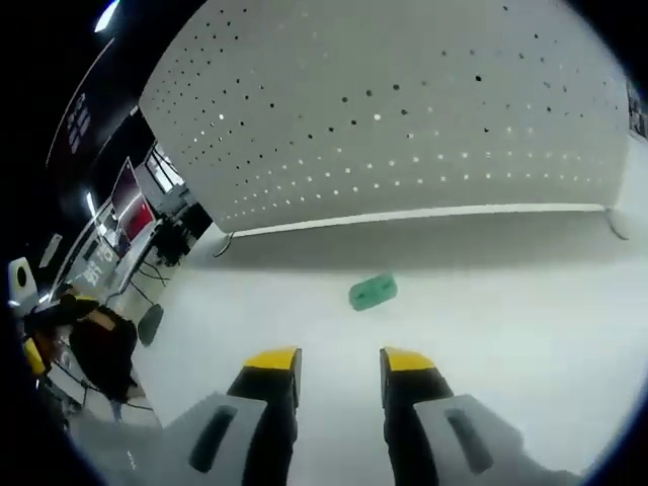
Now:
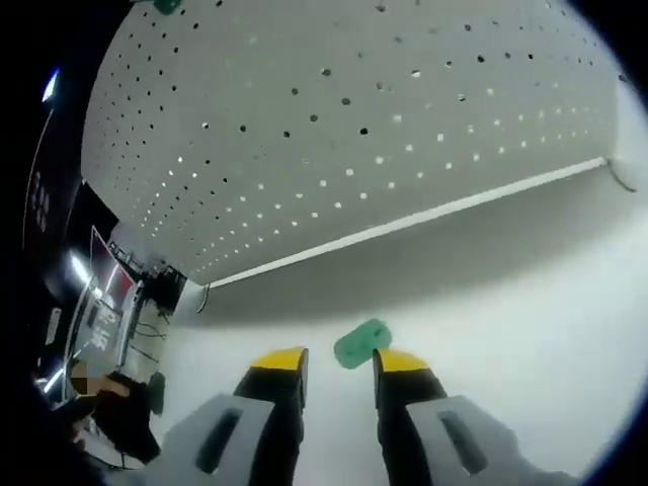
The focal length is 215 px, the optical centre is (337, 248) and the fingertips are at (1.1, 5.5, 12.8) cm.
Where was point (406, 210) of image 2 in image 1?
[423, 203]
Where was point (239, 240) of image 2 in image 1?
[269, 199]
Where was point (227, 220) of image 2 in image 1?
[263, 180]
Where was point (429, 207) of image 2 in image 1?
[441, 206]
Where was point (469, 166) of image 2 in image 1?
[481, 181]
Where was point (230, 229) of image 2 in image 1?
[264, 188]
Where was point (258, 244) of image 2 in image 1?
[285, 206]
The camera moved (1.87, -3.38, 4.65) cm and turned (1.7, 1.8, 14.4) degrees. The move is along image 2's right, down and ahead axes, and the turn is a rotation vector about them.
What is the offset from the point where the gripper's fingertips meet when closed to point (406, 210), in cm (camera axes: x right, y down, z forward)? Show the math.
Match in image 1: (423, 203)
Lens distortion: too large to triangulate
Estimated depth ~ 18.6 cm
Right of the camera ~ 6.3 cm
Down from the camera ~ -3.5 cm
Offset = (right, down, depth) - fingertips = (6.3, -3.5, 18.6) - (1.1, 5.5, 12.8) = (5.2, -9.0, 5.8) cm
If I closed now, would that point be between the fingertips? no
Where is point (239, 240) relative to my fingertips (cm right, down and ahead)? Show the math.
Match in image 1: (269, 199)
Lens distortion: too large to triangulate
Estimated depth ~ 23.9 cm
Right of the camera ~ -11.8 cm
Down from the camera ~ -1.0 cm
Offset = (right, down, depth) - fingertips = (-11.8, -1.0, 23.9) - (1.1, 5.5, 12.8) = (-12.9, -6.5, 11.1) cm
If I closed now, would that point be between the fingertips? no
